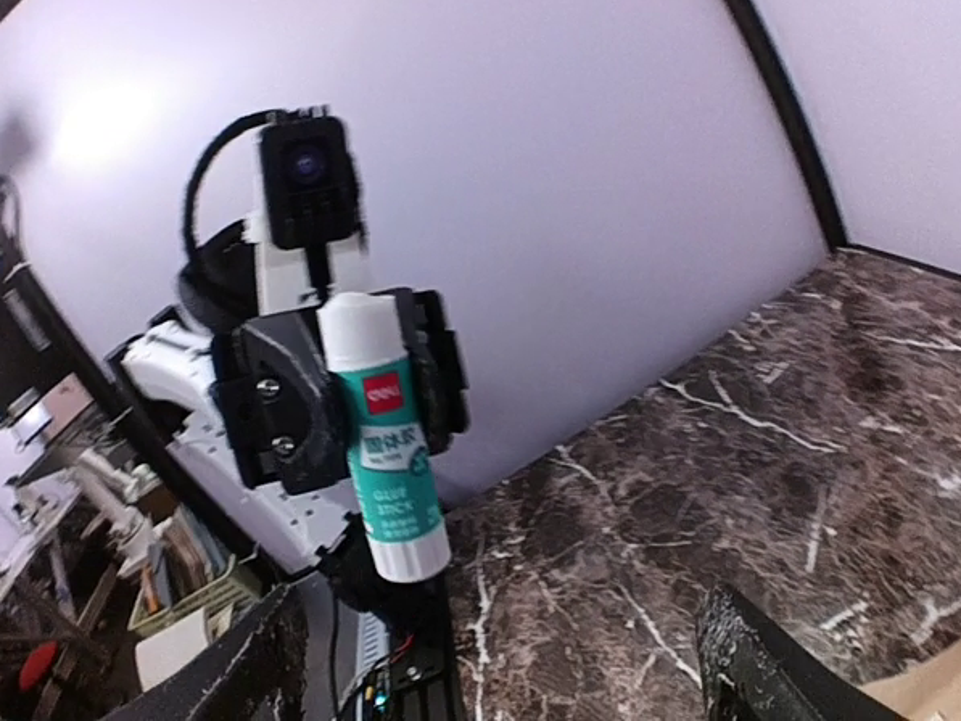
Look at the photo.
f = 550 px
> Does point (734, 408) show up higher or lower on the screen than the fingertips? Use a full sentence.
Point (734, 408) is higher in the shot.
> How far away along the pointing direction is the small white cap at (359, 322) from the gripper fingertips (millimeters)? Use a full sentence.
Projected onto the approach axis, the distance from the fingertips to the small white cap at (359, 322) comes to 68 millimeters.
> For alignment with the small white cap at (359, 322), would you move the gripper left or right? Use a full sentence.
The side of the gripper that the small white cap at (359, 322) is on is the left.
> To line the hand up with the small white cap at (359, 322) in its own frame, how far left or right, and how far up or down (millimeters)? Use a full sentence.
The alignment correction needed for the small white cap at (359, 322) in the gripper frame is 38 millimeters to the left and 29 millimeters up.
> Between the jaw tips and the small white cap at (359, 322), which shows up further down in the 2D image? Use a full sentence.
In the 2D image, the jaw tips appear further down.
